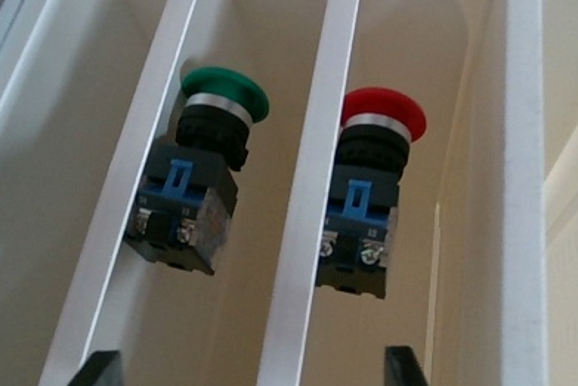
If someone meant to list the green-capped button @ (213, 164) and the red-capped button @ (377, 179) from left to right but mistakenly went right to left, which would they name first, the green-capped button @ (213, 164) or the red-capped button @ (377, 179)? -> the red-capped button
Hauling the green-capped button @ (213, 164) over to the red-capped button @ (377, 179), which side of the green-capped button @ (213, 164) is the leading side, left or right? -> right
